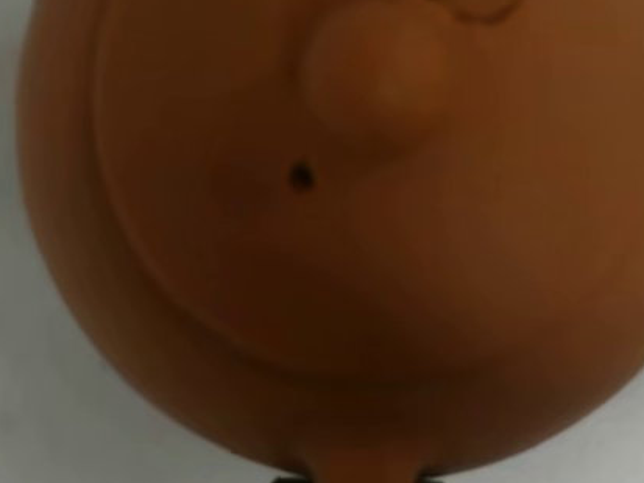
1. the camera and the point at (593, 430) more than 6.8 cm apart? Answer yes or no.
yes
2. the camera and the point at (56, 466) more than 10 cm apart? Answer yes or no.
yes
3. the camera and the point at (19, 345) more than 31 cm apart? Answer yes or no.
no
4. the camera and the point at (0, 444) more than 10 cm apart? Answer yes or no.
yes
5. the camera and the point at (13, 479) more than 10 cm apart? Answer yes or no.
yes
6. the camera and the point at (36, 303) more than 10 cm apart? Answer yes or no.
yes
